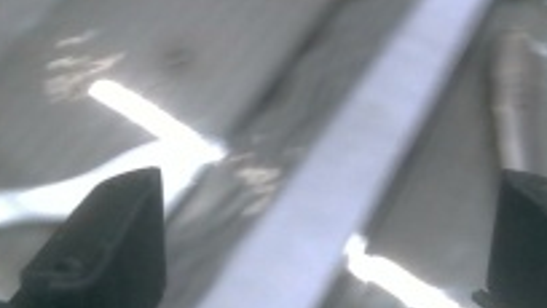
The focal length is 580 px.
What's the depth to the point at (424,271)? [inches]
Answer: Roughly 8.8 inches from the viewpoint.
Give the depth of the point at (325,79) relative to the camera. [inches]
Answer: Depth: 10.2 inches.
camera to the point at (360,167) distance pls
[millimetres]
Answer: Around 243 millimetres.
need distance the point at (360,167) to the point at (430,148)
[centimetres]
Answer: Around 3.0 centimetres.
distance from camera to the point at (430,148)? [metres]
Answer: Somewhere near 0.243 metres.
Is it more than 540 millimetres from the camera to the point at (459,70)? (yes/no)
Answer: no
